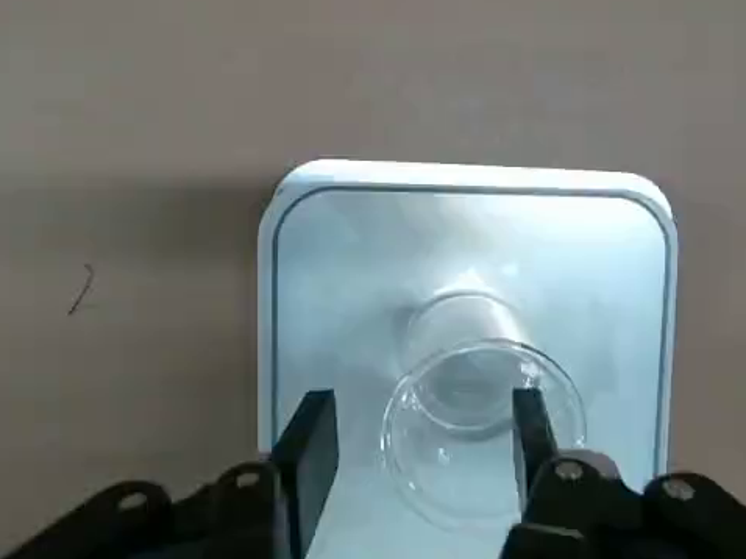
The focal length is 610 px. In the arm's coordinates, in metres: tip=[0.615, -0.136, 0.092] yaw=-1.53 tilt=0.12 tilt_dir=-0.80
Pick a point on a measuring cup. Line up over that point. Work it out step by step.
Measuring cup: at (483, 434)
Going straight down, the gripper lands at: (423, 359)
Error right in the picture ≈ 0.020 m
Error up in the picture ≈ -0.027 m
Picture right, in the arm's axes = (cos(yaw), sin(yaw)) = (cos(-1.53), sin(-1.53)) = (0.041, -0.999)
Picture up, in the arm's axes = (-sin(yaw), cos(yaw)) = (0.999, 0.041)
Move = error right * picture right + error up * picture up = 0.020 * (0.041, -0.999) + (-0.027) * (0.999, 0.041) = (-0.026, -0.021) m
New position = tip + move = (0.615, -0.136) + (-0.026, -0.021) = (0.589, -0.157) m
Distance to move = sqrt((-0.026)^2 + (-0.021)^2) = 0.033 m
Lined up before moving (within 0.02 m)? 0.033 >= 0.02, so no
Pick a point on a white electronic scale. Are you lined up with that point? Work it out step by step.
White electronic scale: at (326, 245)
Going straight down, the gripper lands at: (423, 359)
Error right in the picture ≈ -0.031 m
Error up in the picture ≈ 0.038 m
Picture right, in the arm's axes = (cos(yaw), sin(yaw)) = (cos(-1.53), sin(-1.53)) = (0.041, -0.999)
Picture up, in the arm's axes = (-sin(yaw), cos(yaw)) = (0.999, 0.041)
Move = error right * picture right + error up * picture up = -0.031 * (0.041, -0.999) + 0.038 * (0.999, 0.041) = (0.037, 0.033) m
New position = tip + move = (0.615, -0.136) + (0.037, 0.033) = (0.652, -0.103) m
Distance to move = sqrt(0.037^2 + 0.033^2) = 0.050 m
Lined up (within 0.02 m)? 0.050 >= 0.02, so no
